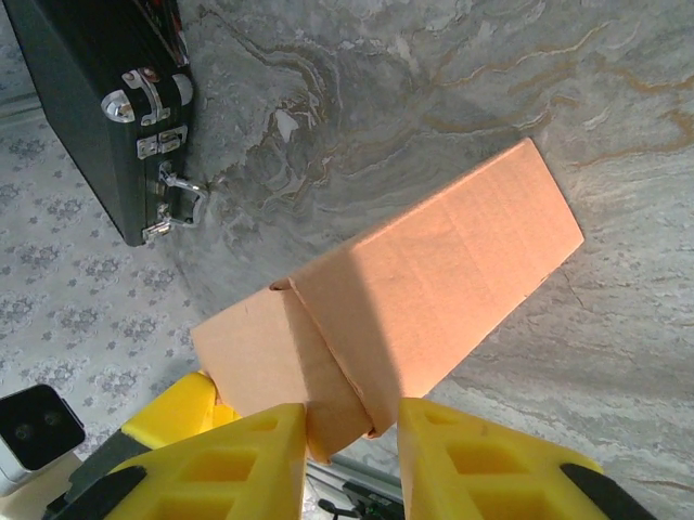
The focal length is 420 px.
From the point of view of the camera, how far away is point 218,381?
19.6cm

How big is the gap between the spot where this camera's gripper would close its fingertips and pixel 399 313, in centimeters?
2.7

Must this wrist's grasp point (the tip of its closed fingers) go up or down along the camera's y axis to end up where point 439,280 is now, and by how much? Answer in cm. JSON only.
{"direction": "up", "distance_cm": 3.0}

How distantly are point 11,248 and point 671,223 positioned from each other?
2.621ft

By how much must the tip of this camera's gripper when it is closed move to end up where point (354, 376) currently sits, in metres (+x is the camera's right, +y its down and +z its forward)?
(0.000, -0.010, 0.001)

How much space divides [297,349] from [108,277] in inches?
27.76

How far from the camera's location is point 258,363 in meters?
0.12

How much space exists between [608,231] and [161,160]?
0.34 meters

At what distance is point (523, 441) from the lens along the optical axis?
70 millimetres

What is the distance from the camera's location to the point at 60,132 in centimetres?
49.2

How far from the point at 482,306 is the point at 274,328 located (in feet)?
0.18

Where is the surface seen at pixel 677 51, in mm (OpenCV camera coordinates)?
(80, -51, 103)

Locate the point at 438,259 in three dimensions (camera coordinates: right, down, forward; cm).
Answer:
(2.3, 0.0, 11.0)

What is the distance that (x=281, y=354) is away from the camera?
0.10m

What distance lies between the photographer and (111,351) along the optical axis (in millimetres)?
660

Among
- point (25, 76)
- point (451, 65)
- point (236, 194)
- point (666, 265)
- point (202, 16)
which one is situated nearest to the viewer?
point (666, 265)

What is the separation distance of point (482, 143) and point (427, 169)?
0.03 metres

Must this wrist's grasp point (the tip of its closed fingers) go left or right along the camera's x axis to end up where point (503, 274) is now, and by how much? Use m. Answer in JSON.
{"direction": "right", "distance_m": 0.043}

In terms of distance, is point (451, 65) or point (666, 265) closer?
point (666, 265)

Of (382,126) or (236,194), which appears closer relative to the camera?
(382,126)

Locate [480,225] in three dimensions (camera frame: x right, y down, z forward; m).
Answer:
(0.037, -0.010, 0.120)

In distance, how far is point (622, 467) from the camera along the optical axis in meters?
0.18

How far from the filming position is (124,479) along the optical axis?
6.1 cm

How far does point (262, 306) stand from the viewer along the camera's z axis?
4.09 inches

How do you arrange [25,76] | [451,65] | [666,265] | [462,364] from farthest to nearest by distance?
[25,76], [462,364], [451,65], [666,265]

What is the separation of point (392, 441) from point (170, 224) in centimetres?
34.9

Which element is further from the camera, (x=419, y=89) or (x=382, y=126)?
(x=382, y=126)
